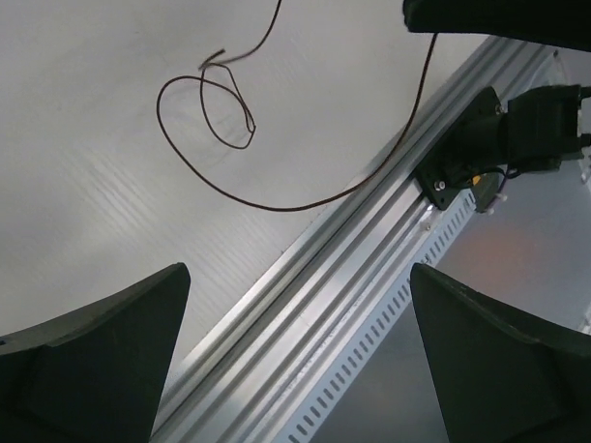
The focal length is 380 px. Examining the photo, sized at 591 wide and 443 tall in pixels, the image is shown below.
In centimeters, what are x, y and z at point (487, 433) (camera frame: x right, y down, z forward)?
(4.5, 5.0, 8.7)

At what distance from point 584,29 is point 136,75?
291 mm

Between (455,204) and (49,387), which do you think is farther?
(455,204)

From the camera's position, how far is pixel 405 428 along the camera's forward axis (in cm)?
46.2

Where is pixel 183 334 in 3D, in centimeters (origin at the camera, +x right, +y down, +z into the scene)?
(-9.9, 9.8, 32.4)

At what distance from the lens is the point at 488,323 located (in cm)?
8.6

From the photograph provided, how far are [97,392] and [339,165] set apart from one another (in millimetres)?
340

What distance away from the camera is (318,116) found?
382 mm

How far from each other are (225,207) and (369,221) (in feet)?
0.556

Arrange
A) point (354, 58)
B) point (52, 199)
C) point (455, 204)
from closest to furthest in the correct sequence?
point (52, 199), point (354, 58), point (455, 204)

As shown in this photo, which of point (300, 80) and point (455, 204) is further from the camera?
point (455, 204)

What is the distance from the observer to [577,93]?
365mm

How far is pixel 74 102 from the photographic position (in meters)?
0.282

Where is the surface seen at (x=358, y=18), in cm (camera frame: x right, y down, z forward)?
(6.5, -21.5, 40.3)

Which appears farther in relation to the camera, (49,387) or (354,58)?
(354,58)

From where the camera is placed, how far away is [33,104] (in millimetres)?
269

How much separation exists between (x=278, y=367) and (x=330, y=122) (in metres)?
0.252

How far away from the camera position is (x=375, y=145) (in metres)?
0.423

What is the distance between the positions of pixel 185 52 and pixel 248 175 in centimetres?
11.5

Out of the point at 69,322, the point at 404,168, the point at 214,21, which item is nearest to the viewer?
the point at 69,322

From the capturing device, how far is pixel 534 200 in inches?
23.53

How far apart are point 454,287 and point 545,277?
622mm

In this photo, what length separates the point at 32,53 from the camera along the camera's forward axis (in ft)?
0.884
